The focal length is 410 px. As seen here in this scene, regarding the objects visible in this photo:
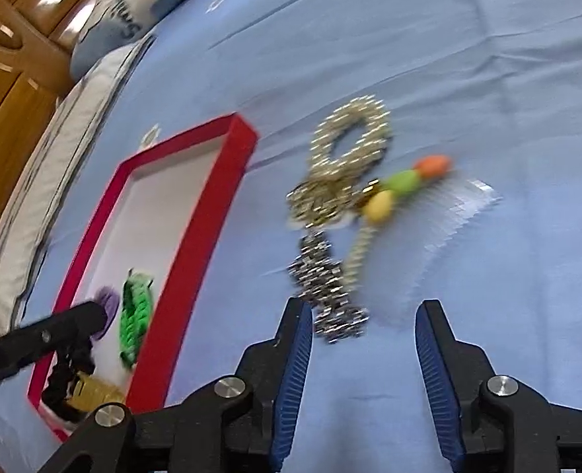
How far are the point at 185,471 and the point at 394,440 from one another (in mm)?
109

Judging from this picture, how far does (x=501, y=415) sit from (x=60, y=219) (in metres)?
0.705

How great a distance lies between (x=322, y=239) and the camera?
8.76 inches

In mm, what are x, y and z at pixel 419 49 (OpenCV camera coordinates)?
(85, -127, 246)

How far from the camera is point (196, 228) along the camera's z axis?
274 mm

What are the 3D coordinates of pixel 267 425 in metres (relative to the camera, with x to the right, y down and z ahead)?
(-0.006, 0.038, 0.076)

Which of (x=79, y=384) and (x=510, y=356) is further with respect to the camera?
(x=79, y=384)

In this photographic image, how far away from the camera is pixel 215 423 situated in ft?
0.239

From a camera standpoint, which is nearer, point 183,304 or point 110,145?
point 183,304

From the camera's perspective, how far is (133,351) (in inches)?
10.96

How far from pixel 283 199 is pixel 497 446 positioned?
216 millimetres

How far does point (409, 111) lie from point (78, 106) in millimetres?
739

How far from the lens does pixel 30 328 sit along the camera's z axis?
6.67 inches

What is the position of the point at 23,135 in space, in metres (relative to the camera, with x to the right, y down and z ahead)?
(-0.763, -0.256, 0.936)

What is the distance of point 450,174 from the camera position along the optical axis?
0.619 ft

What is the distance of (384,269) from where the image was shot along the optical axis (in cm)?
18.8

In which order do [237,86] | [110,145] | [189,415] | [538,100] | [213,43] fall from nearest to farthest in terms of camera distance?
[189,415], [538,100], [237,86], [213,43], [110,145]

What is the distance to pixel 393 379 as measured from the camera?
0.158m

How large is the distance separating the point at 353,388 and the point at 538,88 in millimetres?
177

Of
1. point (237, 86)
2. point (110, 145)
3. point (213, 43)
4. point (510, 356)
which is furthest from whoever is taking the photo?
point (110, 145)

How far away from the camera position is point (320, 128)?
10.12 inches

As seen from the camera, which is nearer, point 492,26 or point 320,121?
point 492,26

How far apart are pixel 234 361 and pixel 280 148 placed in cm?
15.4
